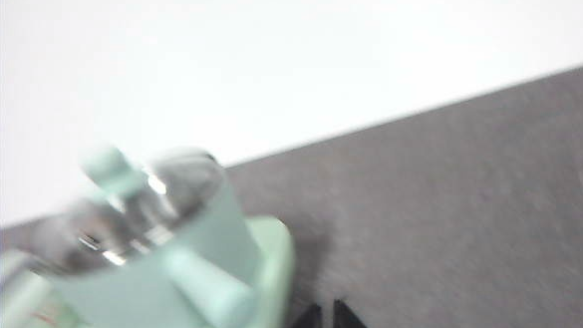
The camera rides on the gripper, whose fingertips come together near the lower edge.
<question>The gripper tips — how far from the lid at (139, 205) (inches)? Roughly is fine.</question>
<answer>roughly 11 in</answer>
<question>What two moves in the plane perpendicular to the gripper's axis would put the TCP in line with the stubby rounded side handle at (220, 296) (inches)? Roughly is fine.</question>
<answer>left by 2 in, then down by 3 in</answer>
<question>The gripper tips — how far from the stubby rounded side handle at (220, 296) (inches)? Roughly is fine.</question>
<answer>roughly 6 in</answer>
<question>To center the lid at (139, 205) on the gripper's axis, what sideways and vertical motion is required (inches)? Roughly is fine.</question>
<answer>left by 6 in, then down by 2 in</answer>
